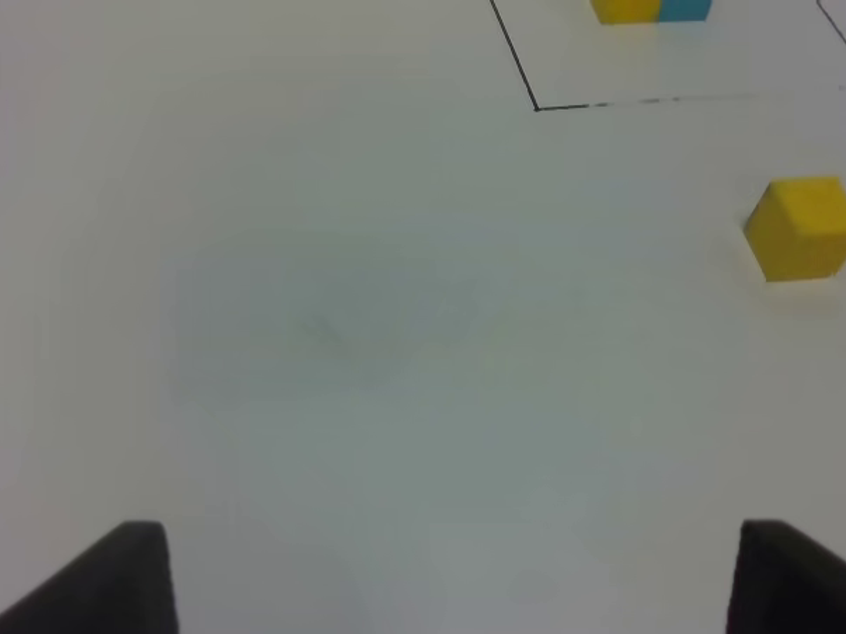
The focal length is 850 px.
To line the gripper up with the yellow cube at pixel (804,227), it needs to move 18.5cm to the right.
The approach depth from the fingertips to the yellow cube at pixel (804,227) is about 32.1cm.
